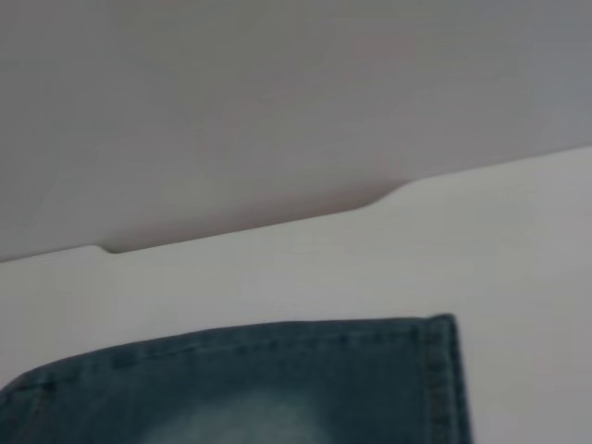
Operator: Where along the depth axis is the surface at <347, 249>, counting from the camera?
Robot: 498 millimeters
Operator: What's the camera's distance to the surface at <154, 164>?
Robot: 551 millimeters
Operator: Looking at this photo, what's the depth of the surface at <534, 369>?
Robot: 355 millimeters
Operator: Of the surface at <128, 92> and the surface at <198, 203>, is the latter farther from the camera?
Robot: yep
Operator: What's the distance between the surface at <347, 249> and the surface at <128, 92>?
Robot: 233 millimeters
